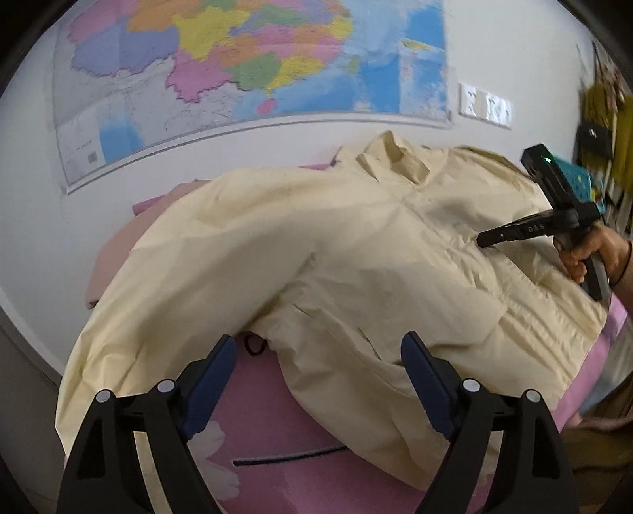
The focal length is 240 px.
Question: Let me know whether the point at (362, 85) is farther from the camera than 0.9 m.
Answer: no

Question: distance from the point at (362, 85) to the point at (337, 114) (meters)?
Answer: My estimate is 0.09 m.

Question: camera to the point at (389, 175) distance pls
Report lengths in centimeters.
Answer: Around 42 cm.

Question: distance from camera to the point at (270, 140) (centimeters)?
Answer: Around 42 cm.

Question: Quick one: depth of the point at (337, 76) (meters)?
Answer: That's 0.36 m.

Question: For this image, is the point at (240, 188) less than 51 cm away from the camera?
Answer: yes

